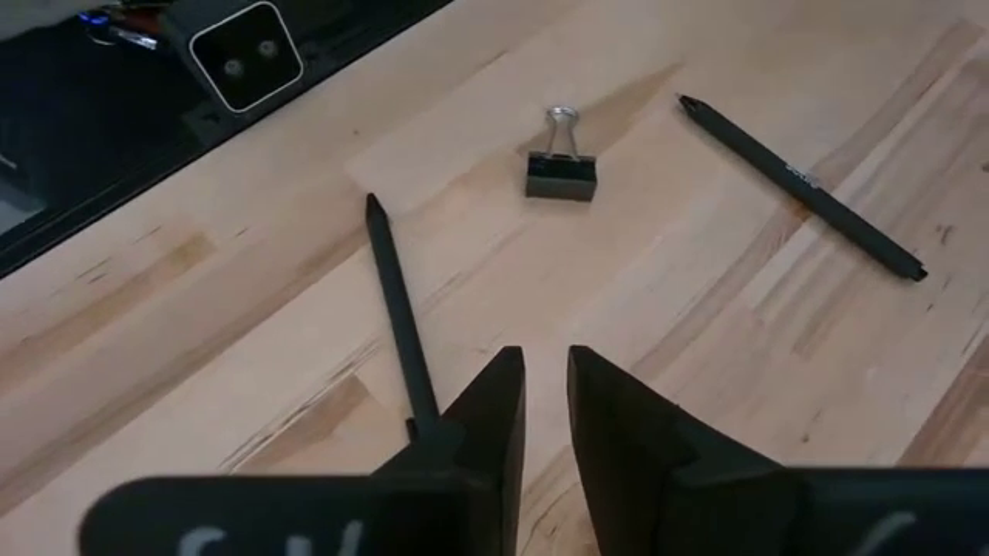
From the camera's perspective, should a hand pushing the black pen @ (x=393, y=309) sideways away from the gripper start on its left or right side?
Right.

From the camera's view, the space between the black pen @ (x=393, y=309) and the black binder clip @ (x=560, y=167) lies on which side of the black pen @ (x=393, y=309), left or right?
Right.

